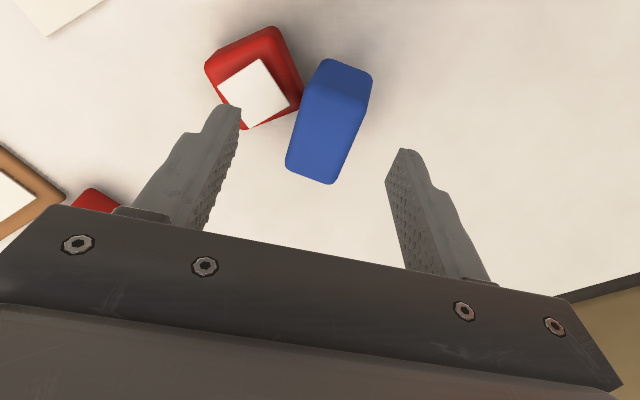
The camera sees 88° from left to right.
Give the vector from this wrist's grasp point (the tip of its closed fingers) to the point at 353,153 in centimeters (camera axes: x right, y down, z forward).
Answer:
(2.9, -1.5, 12.8)

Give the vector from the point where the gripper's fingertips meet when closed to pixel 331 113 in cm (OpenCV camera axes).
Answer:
(0.7, -2.2, 2.5)

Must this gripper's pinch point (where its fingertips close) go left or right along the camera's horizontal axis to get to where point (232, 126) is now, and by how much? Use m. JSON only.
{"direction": "left", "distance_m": 0.032}

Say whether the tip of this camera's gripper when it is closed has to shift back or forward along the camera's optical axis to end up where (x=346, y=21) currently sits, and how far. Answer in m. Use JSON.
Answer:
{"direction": "forward", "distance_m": 0.067}

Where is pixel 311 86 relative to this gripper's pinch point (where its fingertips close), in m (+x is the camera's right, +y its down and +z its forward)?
(-0.004, -0.034, 0.021)

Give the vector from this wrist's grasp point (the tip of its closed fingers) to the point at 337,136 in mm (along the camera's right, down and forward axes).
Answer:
(10, -11, 33)

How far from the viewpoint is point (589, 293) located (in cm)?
158.5

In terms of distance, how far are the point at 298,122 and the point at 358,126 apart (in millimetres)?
33

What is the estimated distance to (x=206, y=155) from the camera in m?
0.11

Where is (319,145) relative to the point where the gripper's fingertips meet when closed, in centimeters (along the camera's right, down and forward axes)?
(0.1, -0.7, 3.9)

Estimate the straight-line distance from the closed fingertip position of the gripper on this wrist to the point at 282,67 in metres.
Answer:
0.08

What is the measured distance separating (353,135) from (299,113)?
32 millimetres

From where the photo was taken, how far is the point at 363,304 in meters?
0.06

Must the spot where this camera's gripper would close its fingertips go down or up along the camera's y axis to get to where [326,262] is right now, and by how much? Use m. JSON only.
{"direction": "down", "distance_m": 0.036}

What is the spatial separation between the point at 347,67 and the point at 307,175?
0.225 ft

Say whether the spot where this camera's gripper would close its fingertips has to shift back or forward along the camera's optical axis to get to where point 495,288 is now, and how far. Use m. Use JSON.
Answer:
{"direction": "back", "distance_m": 0.077}

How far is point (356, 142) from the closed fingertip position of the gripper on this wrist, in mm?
127

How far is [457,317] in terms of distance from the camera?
65 mm

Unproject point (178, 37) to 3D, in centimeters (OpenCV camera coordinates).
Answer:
(-9.5, -10.9, 22.5)

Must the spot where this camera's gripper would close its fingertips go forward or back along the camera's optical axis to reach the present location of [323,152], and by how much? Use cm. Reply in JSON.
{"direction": "forward", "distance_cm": 4.2}
